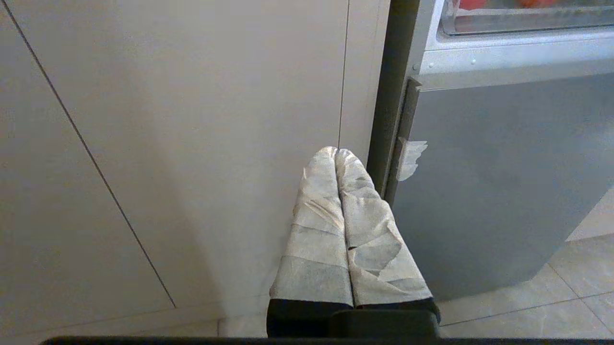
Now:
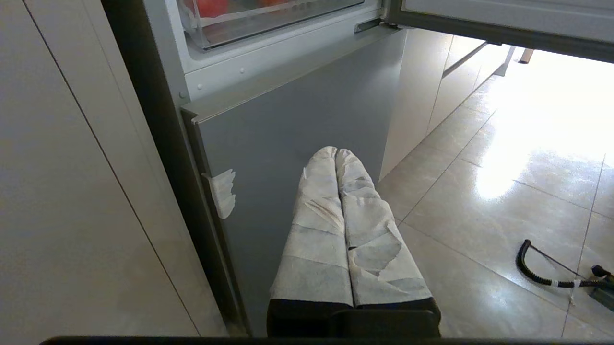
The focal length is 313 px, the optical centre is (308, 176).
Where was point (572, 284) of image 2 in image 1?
out of view
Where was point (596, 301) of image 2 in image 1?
out of view
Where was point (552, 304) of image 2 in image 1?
out of view
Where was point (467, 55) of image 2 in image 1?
out of view
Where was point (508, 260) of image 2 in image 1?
out of view
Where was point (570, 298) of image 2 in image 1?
out of view
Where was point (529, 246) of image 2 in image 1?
out of view
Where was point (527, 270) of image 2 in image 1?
out of view
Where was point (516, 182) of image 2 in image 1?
out of view
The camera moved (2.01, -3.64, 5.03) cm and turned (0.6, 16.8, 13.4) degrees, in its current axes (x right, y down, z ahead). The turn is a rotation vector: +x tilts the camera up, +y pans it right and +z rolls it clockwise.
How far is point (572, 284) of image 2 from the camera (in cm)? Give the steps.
In image 1: out of view, so can't triangulate
Depth ≈ 109.1 cm
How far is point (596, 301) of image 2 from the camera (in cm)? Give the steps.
In image 1: out of view, so can't triangulate
Depth ≈ 107.1 cm
